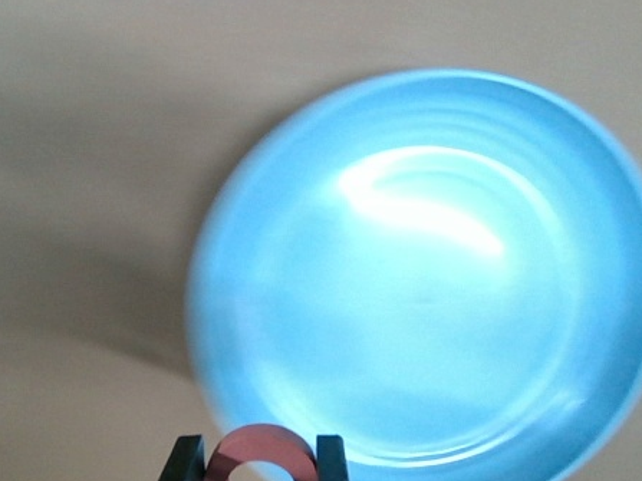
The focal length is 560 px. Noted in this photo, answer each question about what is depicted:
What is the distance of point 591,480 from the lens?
27.8cm

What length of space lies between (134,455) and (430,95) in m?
0.208

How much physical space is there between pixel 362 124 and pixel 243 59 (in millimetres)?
57

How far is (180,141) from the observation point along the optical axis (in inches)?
9.19

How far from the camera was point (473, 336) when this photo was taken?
0.832 ft

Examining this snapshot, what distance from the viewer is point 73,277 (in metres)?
0.239

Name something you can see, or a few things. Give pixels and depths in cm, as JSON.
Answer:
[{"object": "blue plate", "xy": [437, 273], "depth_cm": 24.7}]

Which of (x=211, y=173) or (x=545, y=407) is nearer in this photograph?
(x=211, y=173)

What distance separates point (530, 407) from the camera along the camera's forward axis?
260mm

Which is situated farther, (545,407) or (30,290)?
(545,407)

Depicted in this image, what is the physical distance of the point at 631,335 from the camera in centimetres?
24.8

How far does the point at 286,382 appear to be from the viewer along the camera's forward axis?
244 millimetres

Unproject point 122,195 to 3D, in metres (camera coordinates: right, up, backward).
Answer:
(-0.085, 0.019, -0.235)

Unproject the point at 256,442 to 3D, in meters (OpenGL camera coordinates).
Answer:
(-0.017, -0.054, -0.147)

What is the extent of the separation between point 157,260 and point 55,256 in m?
0.044

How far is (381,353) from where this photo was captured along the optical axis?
250 mm
